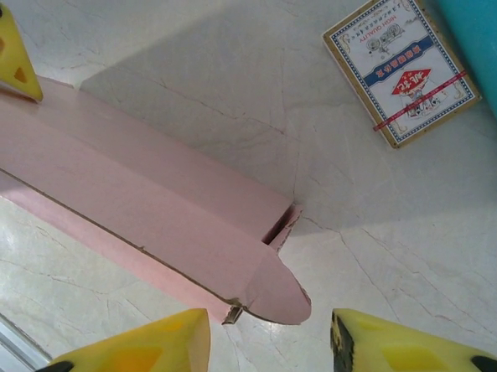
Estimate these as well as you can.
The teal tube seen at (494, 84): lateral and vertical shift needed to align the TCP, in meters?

Right by 0.131 m, then up by 0.051 m.

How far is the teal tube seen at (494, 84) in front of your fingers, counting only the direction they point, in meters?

0.132 m.

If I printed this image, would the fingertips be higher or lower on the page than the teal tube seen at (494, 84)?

Lower.

